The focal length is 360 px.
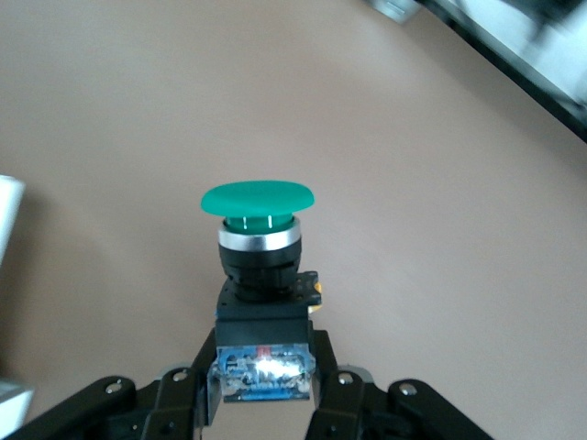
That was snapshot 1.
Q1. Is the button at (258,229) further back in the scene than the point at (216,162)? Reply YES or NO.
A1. NO

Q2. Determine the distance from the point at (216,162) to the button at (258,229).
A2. 11.6 inches

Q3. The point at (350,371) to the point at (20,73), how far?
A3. 19.7 inches

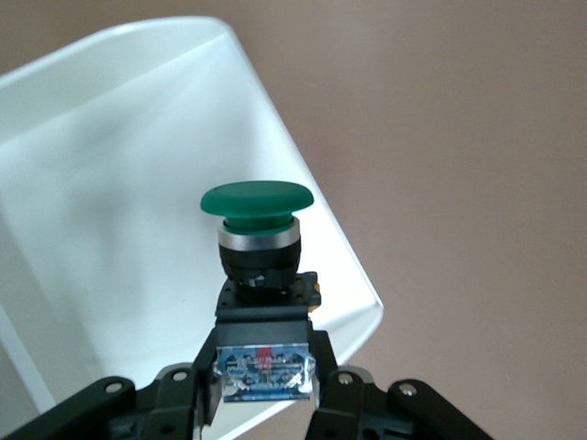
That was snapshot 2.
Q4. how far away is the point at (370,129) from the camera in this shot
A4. 14.0 inches

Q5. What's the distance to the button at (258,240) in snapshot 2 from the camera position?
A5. 4.5 inches

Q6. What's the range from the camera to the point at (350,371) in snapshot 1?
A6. 4.7 inches

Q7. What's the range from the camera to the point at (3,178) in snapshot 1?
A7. 12.6 inches

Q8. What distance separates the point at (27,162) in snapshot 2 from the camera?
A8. 10.9 inches

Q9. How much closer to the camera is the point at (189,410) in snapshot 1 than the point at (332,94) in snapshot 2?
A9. 10.2 inches

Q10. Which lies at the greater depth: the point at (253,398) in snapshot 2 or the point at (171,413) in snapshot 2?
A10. the point at (253,398) in snapshot 2

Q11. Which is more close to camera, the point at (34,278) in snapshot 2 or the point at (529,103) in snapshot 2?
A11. the point at (34,278) in snapshot 2

